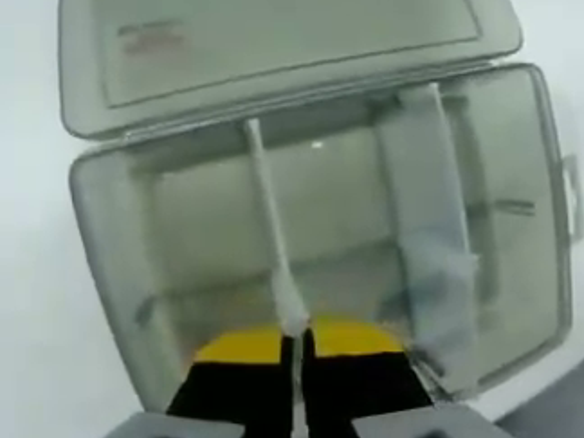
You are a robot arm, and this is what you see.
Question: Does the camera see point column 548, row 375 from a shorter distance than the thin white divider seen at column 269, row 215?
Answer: No.

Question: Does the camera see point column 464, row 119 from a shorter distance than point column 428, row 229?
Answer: No.

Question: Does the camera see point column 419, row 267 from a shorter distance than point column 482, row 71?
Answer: No.

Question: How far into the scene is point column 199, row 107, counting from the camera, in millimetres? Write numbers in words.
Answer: One hundred nine millimetres.

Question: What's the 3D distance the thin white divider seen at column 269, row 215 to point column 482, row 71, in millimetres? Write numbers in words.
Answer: Ninety-six millimetres.

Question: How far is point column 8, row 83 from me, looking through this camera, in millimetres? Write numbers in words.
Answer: One hundred twenty-seven millimetres.

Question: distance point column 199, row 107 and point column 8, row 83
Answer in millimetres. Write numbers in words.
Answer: One hundred two millimetres.

